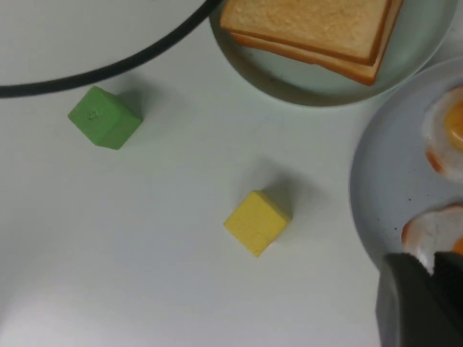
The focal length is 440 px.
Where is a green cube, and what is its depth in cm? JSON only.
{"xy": [101, 116], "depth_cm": 34.5}
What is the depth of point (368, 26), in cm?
29.2
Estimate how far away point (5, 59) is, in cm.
40.3
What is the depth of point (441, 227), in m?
0.314
